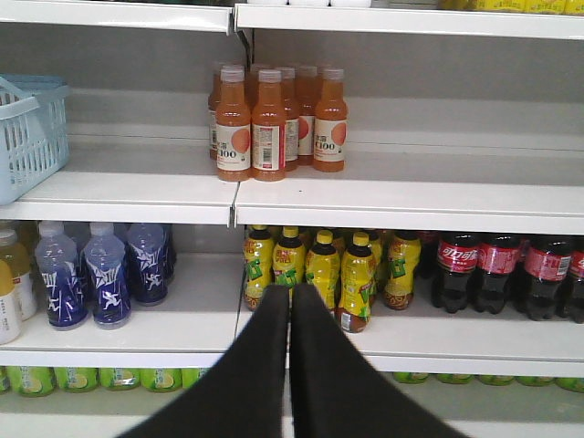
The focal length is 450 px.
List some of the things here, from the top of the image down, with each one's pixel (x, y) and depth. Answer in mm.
orange sauce bottle: [306, 79]; 893 mm
orange sauce bottle: [291, 107]; 849 mm
orange sauce bottle: [331, 111]; 868 mm
orange sauce bottle: [233, 112]; 796 mm
orange sauce bottle: [268, 116]; 802 mm
light blue plastic basket: [34, 145]; 750 mm
blue bottle: [146, 241]; 927 mm
dark cola bottle: [456, 251]; 925 mm
blue bottle: [104, 253]; 845 mm
dark cola bottle: [498, 254]; 924 mm
blue bottle: [56, 254]; 839 mm
dark cola bottle: [547, 260]; 913 mm
dark cola bottle: [571, 292]; 945 mm
green can: [111, 379]; 1064 mm
green can: [449, 379]; 1130 mm
green can: [26, 380]; 1035 mm
green can: [73, 380]; 1056 mm
green can: [153, 380]; 1062 mm
green can: [526, 380]; 1126 mm
green can: [574, 384]; 1097 mm

